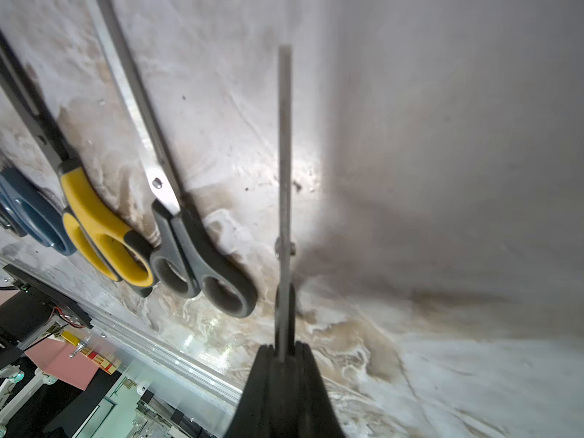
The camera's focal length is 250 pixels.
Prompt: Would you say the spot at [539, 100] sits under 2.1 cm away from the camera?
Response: no

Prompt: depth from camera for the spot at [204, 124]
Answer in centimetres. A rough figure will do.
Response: 8 cm

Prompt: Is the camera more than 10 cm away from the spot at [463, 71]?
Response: no

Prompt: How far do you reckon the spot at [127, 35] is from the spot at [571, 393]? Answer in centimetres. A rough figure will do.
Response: 17 cm

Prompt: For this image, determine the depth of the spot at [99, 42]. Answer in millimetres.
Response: 73 mm

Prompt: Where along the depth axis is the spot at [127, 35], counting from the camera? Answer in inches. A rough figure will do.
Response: 3 in

